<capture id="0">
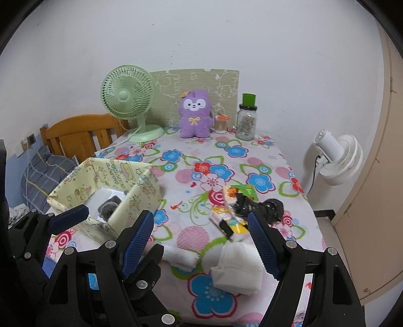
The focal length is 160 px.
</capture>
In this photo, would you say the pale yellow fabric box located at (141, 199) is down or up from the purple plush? down
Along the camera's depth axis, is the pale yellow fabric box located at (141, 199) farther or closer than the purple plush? closer
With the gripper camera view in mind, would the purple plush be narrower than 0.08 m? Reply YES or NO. NO
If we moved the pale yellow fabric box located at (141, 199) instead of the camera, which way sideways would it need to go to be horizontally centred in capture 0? right
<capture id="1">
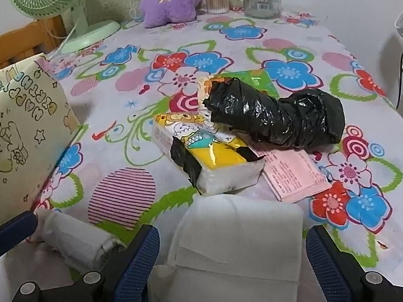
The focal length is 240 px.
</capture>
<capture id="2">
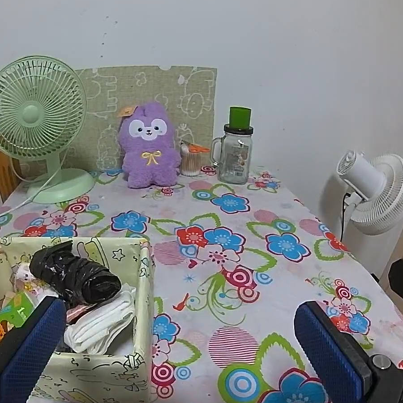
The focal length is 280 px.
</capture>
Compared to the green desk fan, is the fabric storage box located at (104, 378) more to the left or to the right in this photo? right
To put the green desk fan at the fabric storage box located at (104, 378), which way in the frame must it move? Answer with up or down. down
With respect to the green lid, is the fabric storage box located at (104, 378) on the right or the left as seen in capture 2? left
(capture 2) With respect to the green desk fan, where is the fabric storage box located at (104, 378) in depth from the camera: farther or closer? closer
